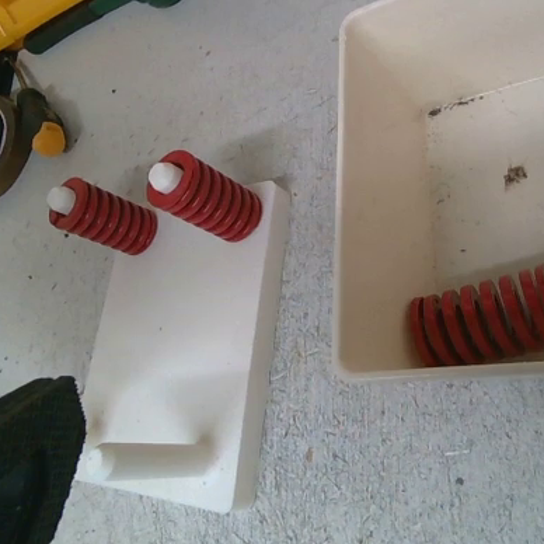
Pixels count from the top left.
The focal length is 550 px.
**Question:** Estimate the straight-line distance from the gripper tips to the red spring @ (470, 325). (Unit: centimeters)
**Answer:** 10.7 cm

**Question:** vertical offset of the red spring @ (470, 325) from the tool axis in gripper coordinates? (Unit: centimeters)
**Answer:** down by 4.9 cm

